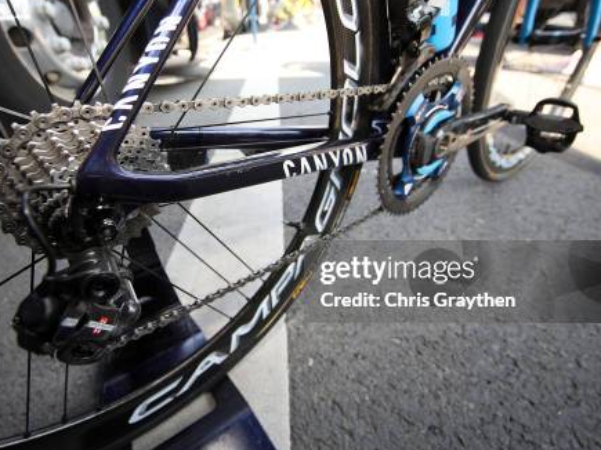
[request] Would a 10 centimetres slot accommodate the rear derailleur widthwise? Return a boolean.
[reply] true
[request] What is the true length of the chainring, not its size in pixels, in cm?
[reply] around 19.8 centimetres
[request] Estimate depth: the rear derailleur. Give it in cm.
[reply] around 37.3 centimetres
